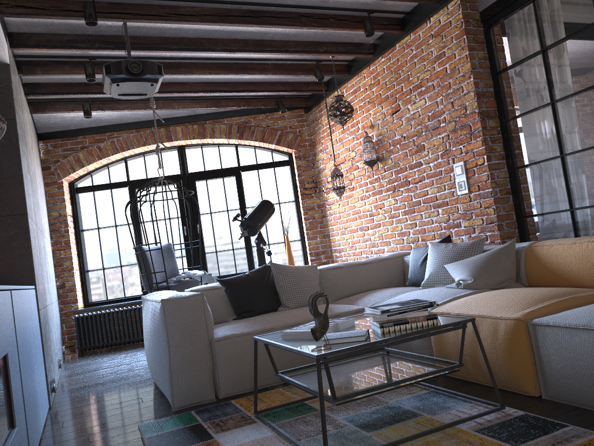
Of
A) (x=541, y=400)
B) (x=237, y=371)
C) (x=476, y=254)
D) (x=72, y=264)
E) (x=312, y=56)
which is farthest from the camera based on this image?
(x=72, y=264)

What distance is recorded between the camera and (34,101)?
17.2 feet

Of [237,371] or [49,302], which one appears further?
[49,302]

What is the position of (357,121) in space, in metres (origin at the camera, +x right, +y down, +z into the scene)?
(0.65, -1.14, 5.56)

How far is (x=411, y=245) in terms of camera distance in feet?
16.1

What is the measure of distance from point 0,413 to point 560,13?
3.85 metres

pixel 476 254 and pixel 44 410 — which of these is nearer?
pixel 44 410

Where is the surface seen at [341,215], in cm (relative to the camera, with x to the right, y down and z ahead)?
(53, -13, 614)

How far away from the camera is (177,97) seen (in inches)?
226

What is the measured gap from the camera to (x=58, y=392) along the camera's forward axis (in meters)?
4.03

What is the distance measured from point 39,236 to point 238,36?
2.42 meters

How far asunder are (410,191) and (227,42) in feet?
7.00

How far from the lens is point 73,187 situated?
21.6 ft

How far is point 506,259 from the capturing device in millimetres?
3225

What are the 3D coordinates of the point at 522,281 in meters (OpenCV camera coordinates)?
(1.41, 0.35, 3.22)

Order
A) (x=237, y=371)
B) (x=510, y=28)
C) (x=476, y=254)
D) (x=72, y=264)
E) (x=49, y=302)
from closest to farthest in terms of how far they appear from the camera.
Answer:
(x=237, y=371)
(x=476, y=254)
(x=510, y=28)
(x=49, y=302)
(x=72, y=264)

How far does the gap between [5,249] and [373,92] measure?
358 centimetres

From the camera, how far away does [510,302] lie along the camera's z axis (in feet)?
8.43

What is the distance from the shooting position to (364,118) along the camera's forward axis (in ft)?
17.8

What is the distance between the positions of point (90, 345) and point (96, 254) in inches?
1503

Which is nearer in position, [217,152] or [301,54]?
[301,54]

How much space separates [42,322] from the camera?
3622 millimetres

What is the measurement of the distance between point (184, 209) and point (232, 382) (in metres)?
3.97
